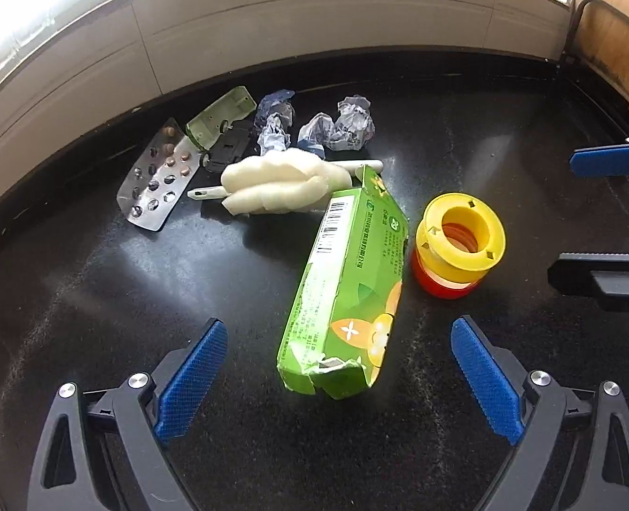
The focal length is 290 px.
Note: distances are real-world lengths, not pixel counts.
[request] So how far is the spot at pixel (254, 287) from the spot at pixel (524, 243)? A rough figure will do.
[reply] 21 centimetres
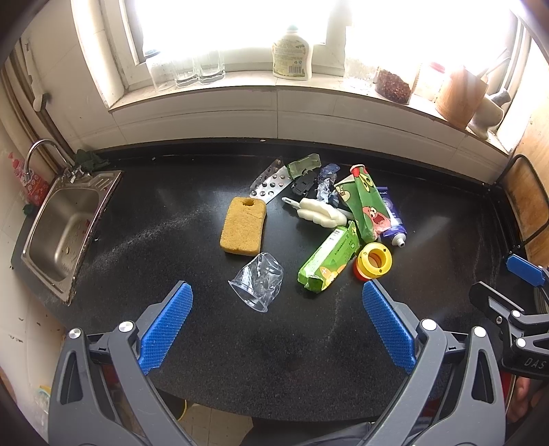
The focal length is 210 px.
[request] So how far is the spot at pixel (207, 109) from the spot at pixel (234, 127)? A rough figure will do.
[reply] 7 centimetres
